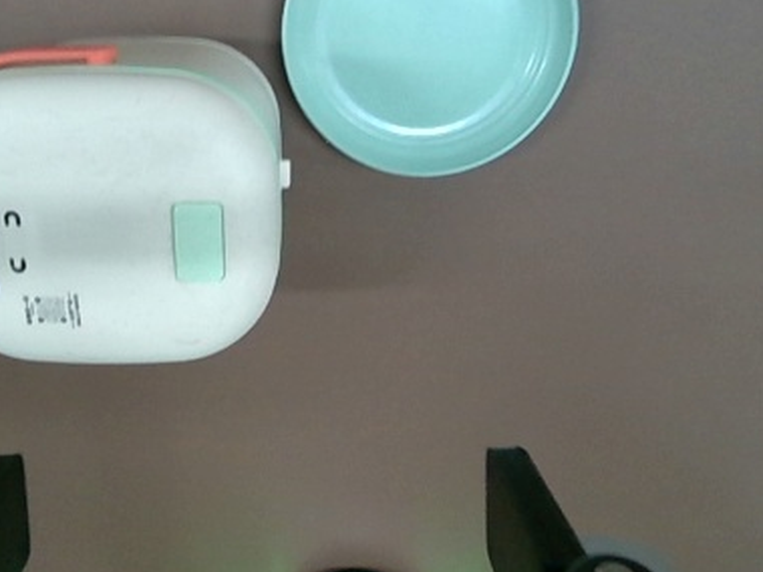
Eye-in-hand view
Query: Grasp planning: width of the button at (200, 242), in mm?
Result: 26
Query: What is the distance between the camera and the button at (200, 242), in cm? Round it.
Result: 40
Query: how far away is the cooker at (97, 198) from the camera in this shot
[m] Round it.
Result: 0.39
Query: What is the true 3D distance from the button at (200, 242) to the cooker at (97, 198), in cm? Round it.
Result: 6
